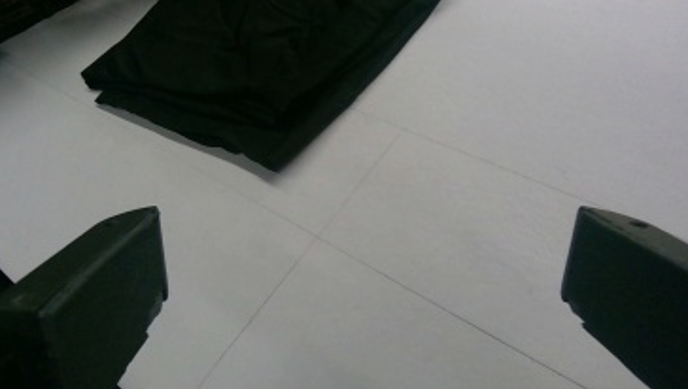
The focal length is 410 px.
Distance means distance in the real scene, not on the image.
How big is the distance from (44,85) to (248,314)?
26.5cm

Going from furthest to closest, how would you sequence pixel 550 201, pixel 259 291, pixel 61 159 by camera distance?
pixel 61 159 > pixel 550 201 > pixel 259 291

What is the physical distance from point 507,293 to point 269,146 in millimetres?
152

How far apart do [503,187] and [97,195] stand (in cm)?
23.7

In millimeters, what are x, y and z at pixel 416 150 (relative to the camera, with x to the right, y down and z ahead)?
(43, -27, 250)

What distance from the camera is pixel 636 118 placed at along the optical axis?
25.8 cm

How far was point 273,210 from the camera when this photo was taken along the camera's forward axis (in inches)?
8.98

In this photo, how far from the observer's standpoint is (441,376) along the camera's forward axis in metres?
0.173

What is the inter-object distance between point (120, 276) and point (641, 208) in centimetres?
24.3

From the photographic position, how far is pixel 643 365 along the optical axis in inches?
3.10

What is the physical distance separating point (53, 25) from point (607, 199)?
45.8 centimetres

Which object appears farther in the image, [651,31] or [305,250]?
[651,31]

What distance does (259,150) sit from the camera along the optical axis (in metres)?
0.245

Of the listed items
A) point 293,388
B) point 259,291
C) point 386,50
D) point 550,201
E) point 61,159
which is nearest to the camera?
point 293,388

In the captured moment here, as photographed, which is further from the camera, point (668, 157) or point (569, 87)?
point (569, 87)

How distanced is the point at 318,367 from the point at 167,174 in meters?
0.149

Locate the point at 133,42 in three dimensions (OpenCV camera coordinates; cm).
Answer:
(-16.7, -12.0, 31.6)

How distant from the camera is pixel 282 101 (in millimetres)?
259

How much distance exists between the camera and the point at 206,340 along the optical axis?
186 millimetres

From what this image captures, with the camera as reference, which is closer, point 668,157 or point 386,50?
point 668,157

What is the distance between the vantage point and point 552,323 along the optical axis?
0.185m

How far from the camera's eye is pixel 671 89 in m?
0.271

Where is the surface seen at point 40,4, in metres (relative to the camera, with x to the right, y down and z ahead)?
(-0.279, -0.175, 0.363)
